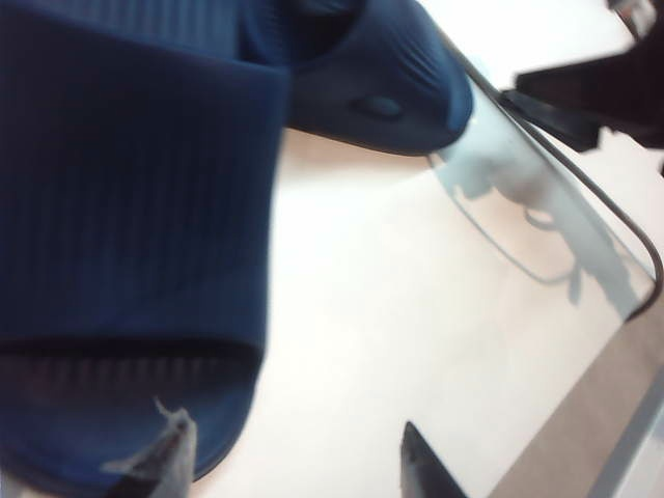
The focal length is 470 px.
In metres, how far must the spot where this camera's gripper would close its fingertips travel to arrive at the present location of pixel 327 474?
0.14

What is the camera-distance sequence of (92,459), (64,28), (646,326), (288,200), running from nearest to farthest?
(64,28), (92,459), (288,200), (646,326)

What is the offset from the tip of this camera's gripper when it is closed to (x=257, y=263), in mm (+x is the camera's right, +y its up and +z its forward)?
(-21, 33, 75)

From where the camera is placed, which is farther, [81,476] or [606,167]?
[606,167]

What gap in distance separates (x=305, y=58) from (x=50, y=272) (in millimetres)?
154

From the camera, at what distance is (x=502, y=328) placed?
1.034ft

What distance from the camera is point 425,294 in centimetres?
28.9

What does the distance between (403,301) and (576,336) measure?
0.537ft

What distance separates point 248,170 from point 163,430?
0.322ft

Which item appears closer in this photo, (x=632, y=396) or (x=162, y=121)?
(x=162, y=121)

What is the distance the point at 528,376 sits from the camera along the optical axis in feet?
1.02

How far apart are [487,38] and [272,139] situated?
357 mm

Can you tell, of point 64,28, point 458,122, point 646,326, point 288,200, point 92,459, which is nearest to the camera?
point 64,28

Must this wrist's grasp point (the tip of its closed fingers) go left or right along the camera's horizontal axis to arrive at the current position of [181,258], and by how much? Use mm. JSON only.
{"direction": "left", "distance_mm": 42}

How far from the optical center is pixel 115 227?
0.14m

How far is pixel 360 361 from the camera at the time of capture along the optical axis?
9.73 inches

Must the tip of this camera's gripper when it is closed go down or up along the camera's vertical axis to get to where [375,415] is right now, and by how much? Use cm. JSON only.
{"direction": "down", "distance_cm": 4.6}

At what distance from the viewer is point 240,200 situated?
0.16 m

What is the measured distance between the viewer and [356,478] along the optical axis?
0.733 ft

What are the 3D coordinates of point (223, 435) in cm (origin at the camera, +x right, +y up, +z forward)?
(-4.5, -7.1, 18.2)

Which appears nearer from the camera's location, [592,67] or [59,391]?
[59,391]

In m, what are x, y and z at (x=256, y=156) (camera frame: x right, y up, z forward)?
(-0.029, 0.032, 0.160)

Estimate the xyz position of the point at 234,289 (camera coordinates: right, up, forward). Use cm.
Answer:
(-3.7, -1.4, 16.3)

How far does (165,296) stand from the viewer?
0.15 metres

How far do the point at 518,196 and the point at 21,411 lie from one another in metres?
0.35

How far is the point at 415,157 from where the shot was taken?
1.078 ft
